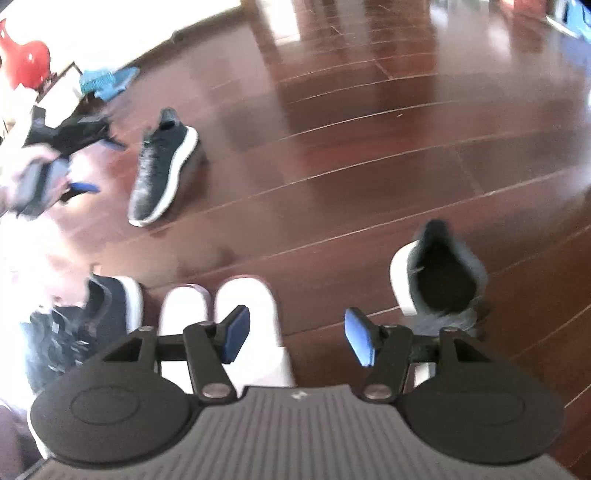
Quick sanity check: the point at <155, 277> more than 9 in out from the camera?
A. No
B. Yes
B. Yes
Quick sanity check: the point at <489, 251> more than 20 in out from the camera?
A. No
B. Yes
A. No
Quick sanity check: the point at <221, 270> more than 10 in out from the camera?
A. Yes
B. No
A. Yes
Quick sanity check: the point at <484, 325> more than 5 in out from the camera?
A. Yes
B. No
A. Yes
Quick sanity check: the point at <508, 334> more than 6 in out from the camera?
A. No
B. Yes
B. Yes
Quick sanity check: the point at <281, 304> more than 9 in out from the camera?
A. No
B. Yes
B. Yes
